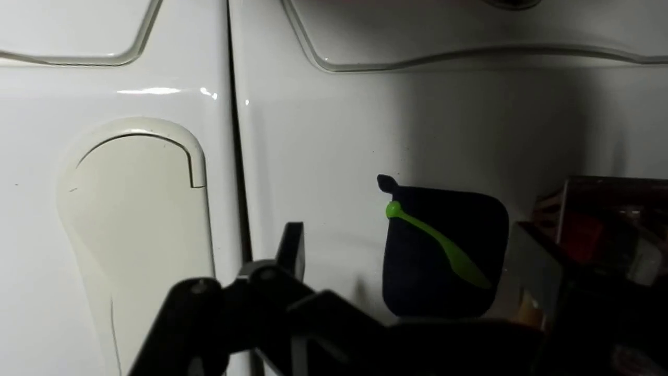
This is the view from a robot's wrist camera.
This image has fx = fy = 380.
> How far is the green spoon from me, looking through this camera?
roughly 17.3 inches
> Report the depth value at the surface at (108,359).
roughly 16.0 inches
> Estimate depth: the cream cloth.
No cream cloth in view, so I can't say.
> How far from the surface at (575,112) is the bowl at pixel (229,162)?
I can't find the bowl in this picture.
